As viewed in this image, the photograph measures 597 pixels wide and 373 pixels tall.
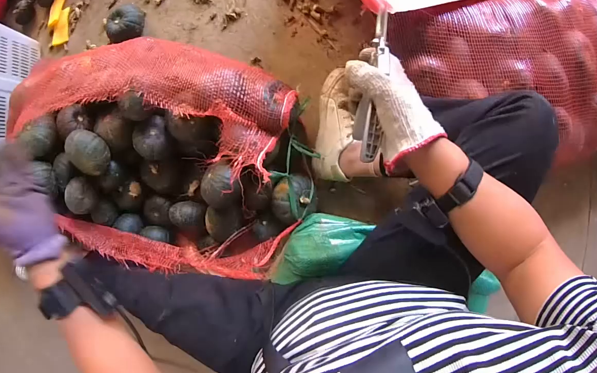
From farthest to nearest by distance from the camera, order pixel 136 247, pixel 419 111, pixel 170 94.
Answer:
1. pixel 136 247
2. pixel 170 94
3. pixel 419 111

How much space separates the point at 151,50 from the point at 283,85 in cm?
29.2

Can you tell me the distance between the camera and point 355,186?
2.259 feet

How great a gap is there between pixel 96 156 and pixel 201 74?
0.27 m

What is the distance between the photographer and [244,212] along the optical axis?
2.172 ft

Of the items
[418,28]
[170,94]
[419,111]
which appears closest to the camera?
[419,111]

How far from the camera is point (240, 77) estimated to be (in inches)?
20.55

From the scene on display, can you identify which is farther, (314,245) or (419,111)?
(314,245)

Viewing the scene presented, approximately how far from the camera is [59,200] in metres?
0.56

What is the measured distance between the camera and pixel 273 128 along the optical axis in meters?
0.55

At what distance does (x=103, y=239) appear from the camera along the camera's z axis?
0.63m

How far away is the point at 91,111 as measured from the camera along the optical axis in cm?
60.1

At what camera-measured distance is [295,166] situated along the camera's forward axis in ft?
2.11

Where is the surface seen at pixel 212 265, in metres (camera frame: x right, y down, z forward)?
(-0.165, 0.159, 0.593)

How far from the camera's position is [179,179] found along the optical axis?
2.229ft

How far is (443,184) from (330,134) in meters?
0.31

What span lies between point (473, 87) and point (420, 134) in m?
0.26

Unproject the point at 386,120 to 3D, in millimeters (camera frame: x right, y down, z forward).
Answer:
(95, -68, 323)

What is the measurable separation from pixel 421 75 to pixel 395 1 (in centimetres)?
13.6

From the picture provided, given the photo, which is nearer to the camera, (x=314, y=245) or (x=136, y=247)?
(x=314, y=245)

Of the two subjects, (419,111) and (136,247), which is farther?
(136,247)

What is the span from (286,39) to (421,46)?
31.4cm

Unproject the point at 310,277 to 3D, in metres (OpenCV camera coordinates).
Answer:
(0.020, 0.141, 0.474)
